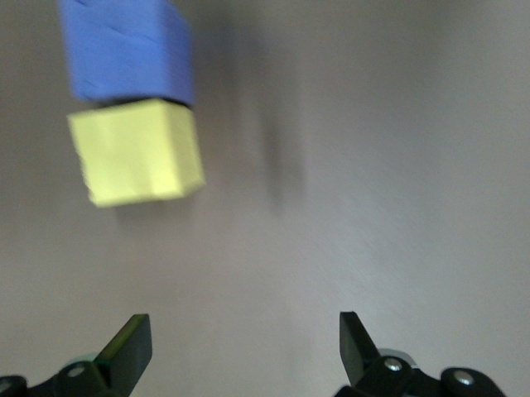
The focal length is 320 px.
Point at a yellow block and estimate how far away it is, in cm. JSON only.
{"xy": [137, 153], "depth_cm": 19.7}
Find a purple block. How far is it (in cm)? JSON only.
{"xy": [128, 50], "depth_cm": 18.8}
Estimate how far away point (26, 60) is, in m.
0.251
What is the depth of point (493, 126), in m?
0.240
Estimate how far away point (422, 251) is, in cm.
26.4
